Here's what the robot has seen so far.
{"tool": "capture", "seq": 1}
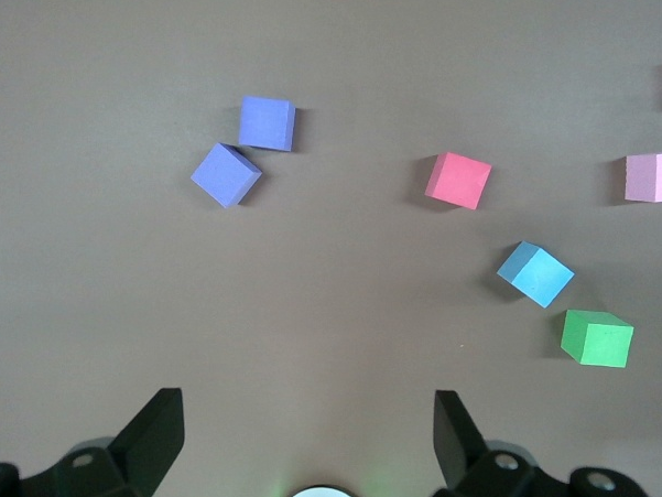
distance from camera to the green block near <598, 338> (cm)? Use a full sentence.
The green block near <598, 338> sits 56.6 cm from the camera.
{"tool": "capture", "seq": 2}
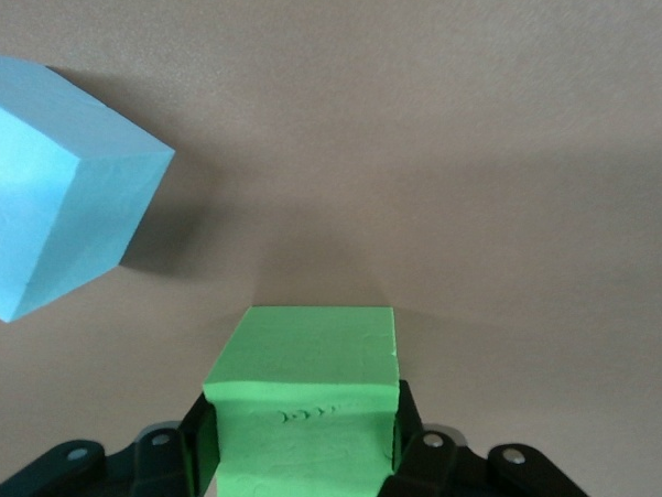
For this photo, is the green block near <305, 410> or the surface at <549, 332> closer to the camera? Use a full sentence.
Looking at the green block near <305, 410> and the surface at <549, 332>, what sits nearer the lens is the green block near <305, 410>.
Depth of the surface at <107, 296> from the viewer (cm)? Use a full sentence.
The depth of the surface at <107, 296> is 19.0 cm.
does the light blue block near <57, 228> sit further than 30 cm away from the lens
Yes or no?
No
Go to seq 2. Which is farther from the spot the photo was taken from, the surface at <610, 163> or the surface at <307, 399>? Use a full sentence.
Between the surface at <307, 399> and the surface at <610, 163>, the one that lies farther from the camera is the surface at <610, 163>.
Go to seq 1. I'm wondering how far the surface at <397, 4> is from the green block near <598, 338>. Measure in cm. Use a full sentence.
The Euclidean distance from the green block near <598, 338> to the surface at <397, 4> measures 52.1 cm.
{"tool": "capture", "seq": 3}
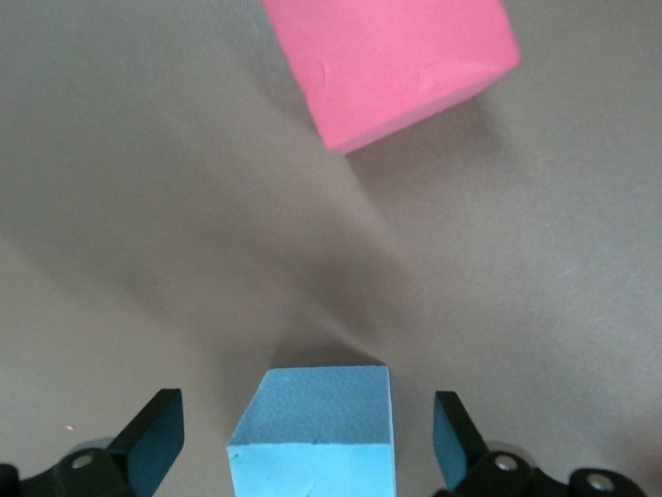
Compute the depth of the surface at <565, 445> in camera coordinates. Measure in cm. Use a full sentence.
Along the camera's viewing axis, the surface at <565, 445> is 20.2 cm out.
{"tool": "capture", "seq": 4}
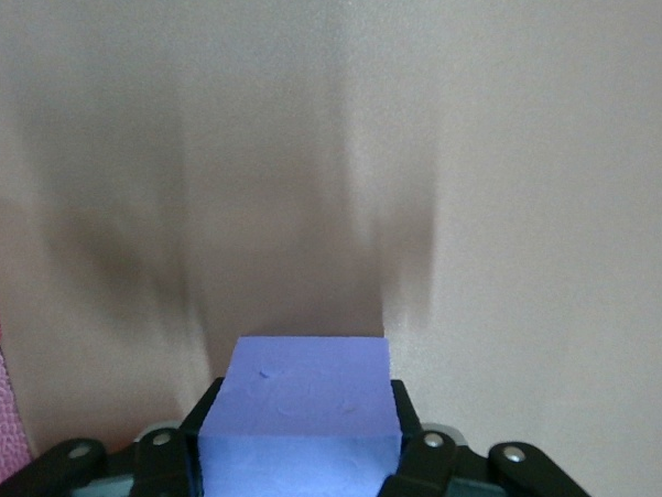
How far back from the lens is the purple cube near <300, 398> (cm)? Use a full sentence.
The distance from the camera to the purple cube near <300, 398> is 12.8 cm.
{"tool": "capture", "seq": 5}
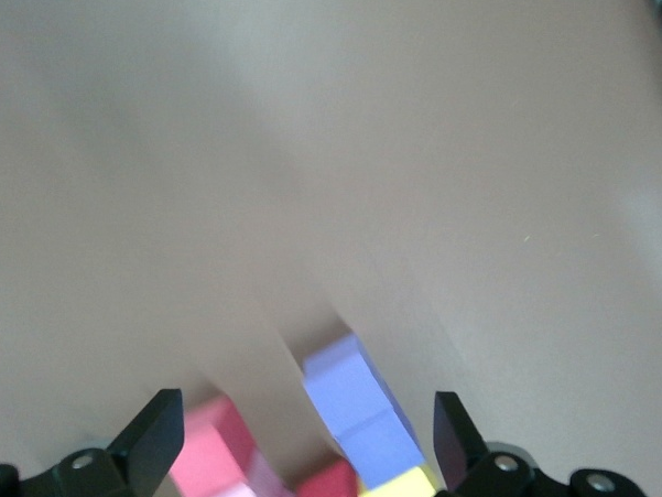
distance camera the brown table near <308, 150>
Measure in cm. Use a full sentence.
Along the camera's viewing axis, the brown table near <308, 150> is 40.9 cm out.
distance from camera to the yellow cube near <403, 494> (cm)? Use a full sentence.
The camera is separated from the yellow cube near <403, 494> by 40.1 cm.
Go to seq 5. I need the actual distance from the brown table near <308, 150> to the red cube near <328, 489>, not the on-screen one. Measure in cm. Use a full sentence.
The direct distance between the brown table near <308, 150> and the red cube near <328, 489> works out to 33.4 cm.
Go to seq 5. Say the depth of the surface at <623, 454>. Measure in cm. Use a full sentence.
The distance between the lens and the surface at <623, 454> is 44.2 cm.
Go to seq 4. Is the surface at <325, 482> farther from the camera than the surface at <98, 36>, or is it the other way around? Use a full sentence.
Of the pair the surface at <325, 482> and the surface at <98, 36>, the one farther out is the surface at <98, 36>.
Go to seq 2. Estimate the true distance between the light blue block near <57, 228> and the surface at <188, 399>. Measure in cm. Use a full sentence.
The actual distance between the light blue block near <57, 228> and the surface at <188, 399> is close to 11.1 cm.
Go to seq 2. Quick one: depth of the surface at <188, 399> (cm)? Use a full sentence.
As far as I can tell, the surface at <188, 399> is 20.1 cm from the camera.
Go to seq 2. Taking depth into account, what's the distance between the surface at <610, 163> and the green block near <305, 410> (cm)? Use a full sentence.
The distance from the surface at <610, 163> to the green block near <305, 410> is 14.1 cm.
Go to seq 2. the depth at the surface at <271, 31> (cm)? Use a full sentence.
Along the camera's viewing axis, the surface at <271, 31> is 15.6 cm out.
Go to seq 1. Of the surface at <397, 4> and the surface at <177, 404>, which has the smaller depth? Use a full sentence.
Measured from the camera, the closer of the surface at <397, 4> and the surface at <177, 404> is the surface at <177, 404>.
